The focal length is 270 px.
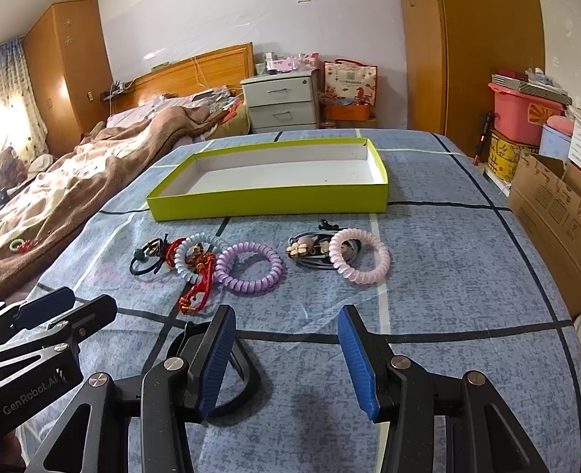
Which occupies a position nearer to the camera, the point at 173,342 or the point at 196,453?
the point at 196,453

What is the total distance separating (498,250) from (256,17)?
201.1cm

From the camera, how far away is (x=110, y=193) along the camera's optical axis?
1.985ft

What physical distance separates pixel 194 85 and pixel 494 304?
2.121m

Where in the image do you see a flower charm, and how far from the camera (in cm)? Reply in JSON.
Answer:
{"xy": [296, 249], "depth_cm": 21.2}

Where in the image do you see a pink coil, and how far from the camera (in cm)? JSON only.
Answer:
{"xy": [360, 256], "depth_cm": 21.7}

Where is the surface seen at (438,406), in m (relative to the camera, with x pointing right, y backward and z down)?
(0.046, -0.060, 0.052)

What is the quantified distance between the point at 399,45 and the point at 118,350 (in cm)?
199.8

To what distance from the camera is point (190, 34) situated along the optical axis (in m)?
1.509

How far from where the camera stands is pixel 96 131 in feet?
5.490

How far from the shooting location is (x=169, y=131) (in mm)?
852

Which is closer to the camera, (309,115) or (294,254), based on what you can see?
(294,254)

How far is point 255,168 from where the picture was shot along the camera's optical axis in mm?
386

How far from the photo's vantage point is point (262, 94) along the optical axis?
4.318ft

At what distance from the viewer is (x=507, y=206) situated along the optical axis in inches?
9.62

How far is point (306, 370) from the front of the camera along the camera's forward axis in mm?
143

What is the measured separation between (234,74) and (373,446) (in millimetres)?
1981

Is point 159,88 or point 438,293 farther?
point 159,88

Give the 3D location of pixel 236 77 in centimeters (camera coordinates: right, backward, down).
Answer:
(-36.9, -159.3, -111.3)
